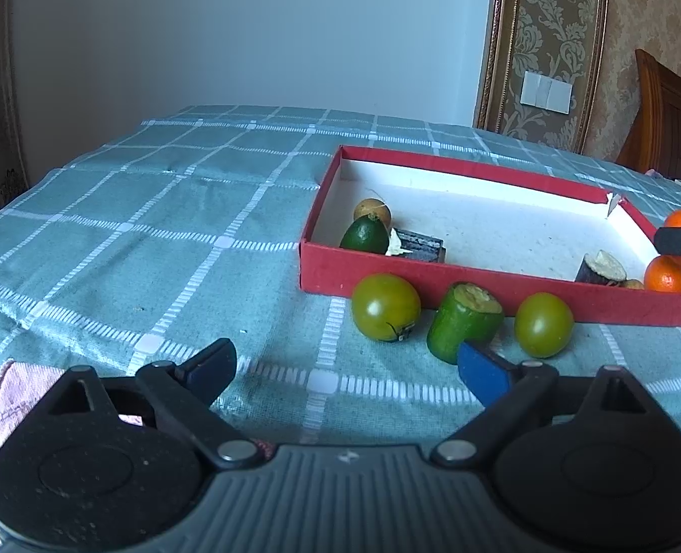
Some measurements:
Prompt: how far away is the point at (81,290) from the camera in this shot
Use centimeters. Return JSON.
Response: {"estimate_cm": 19.1}

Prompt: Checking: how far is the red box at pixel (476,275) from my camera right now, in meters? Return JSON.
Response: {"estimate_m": 0.186}

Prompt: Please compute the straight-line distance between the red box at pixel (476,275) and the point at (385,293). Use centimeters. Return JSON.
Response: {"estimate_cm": 5.1}

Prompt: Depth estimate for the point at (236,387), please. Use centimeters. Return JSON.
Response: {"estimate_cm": 15.5}

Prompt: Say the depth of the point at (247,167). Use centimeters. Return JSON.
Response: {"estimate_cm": 36.5}

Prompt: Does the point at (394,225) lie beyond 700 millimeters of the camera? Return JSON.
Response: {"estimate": false}

